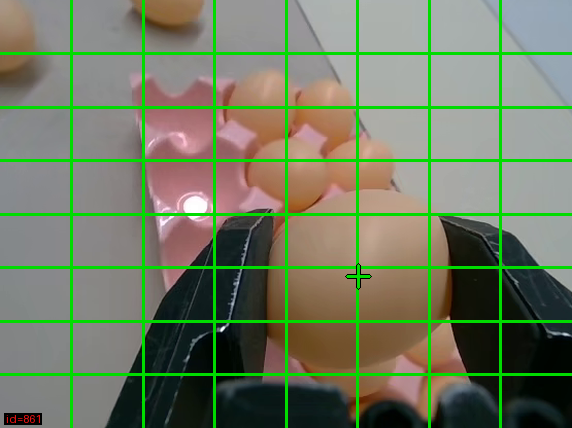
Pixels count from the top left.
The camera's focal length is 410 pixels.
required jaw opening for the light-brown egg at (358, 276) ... 3.8cm.
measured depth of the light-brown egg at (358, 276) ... 7.9cm.
